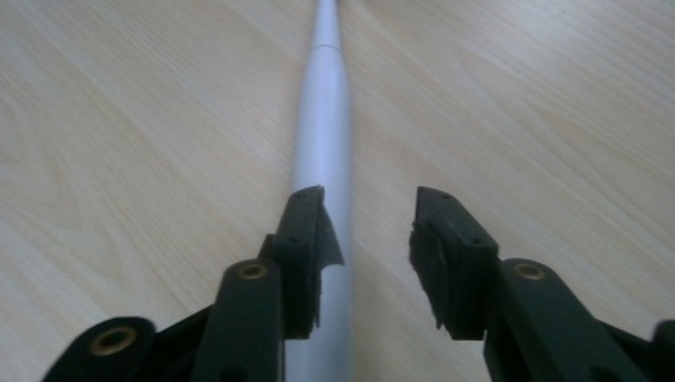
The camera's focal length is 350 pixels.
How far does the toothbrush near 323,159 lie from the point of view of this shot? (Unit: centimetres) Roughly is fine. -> Around 14 cm.
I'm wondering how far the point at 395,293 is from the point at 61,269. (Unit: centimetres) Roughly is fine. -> I get 14 cm.
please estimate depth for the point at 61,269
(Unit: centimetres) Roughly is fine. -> Looks like 15 cm.
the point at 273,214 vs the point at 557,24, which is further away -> The point at 557,24 is the more distant one.
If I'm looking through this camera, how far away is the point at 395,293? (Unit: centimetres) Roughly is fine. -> 15 cm from the camera.
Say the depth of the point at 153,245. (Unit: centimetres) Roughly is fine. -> About 15 cm.
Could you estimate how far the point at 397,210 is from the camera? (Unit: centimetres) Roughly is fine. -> It's roughly 16 cm from the lens.
